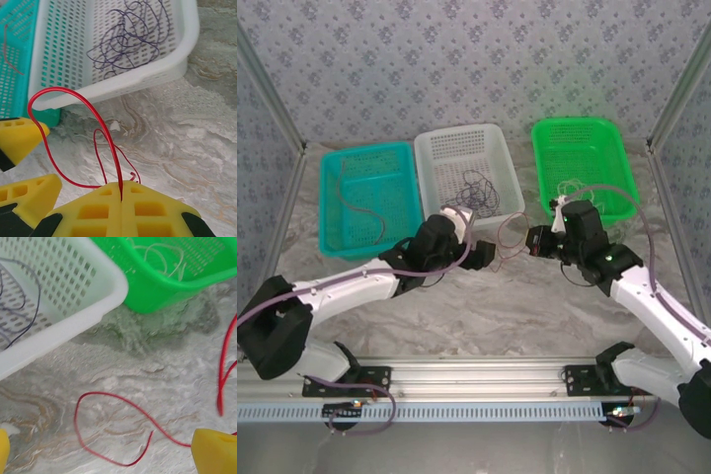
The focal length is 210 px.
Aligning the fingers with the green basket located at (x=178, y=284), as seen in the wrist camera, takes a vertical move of 0.051m up.
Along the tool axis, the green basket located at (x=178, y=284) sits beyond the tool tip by 0.198m.
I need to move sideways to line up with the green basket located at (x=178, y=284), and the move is 0.096m right.
